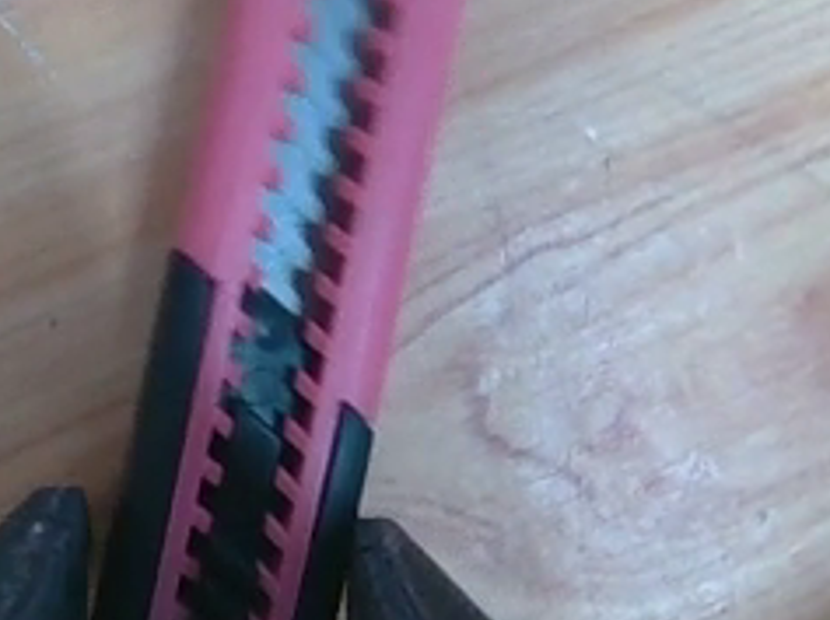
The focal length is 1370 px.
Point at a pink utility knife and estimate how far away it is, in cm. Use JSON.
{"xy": [274, 331], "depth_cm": 13.7}
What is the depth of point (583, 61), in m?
0.150
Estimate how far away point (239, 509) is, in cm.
13.8
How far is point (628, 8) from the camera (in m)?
0.149
